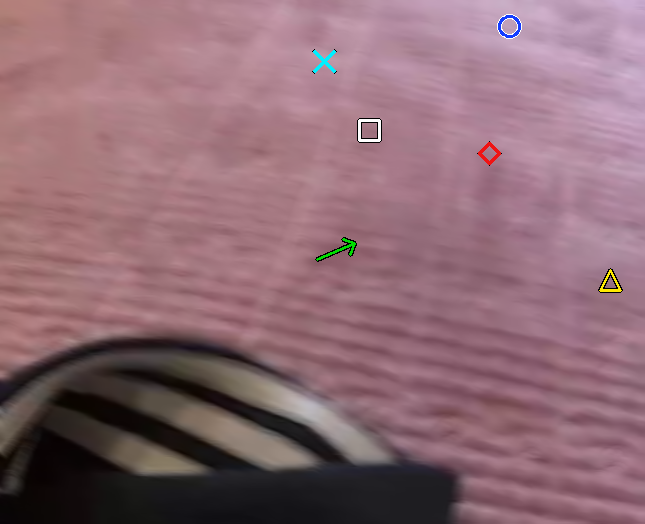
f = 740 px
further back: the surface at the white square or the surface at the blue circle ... The surface at the blue circle
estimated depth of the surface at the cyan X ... 18 inches
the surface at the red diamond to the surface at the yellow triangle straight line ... 4 inches
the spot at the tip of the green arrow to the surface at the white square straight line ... 4 inches
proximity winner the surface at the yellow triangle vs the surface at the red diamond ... The surface at the yellow triangle
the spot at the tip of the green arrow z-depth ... 13 inches
